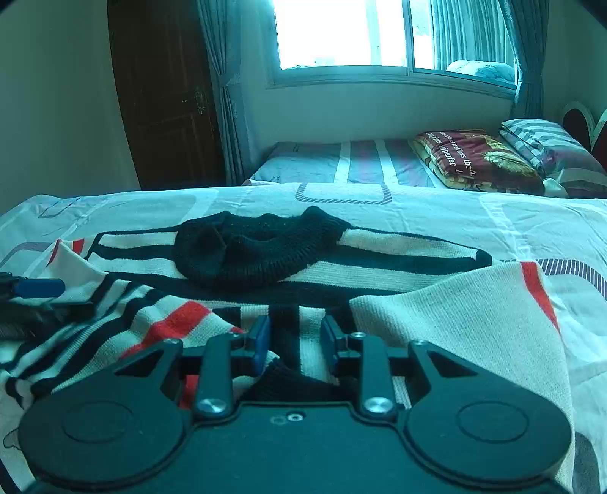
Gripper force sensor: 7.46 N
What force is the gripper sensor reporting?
The gripper sensor is reporting 7.46 N.

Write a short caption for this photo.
A gripper faces a striped sweater laid out on a bed.

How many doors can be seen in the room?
There is one door in view.

How far off is the red blanket @ x=474, y=155 from the dark door @ x=166, y=95?
1.9 m

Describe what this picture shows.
A black gripper is in front of a striped knitted sweater spread on a bed, with another bed, a bright window and a dark door in the background.

How much distance separates the camera from the dark door @ x=166, y=95?
1.5 m

Range to point x=475, y=62?
1.5 m

